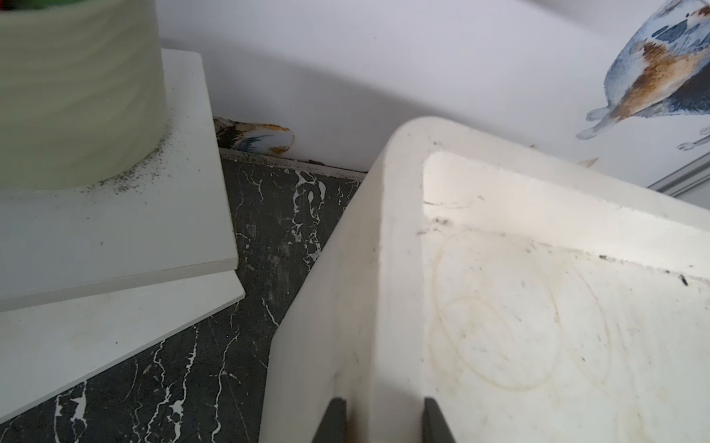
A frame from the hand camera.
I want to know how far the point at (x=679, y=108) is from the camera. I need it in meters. about 0.393 meters
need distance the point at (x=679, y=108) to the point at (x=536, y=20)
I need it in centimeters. about 27.1 centimeters
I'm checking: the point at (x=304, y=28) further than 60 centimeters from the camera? no
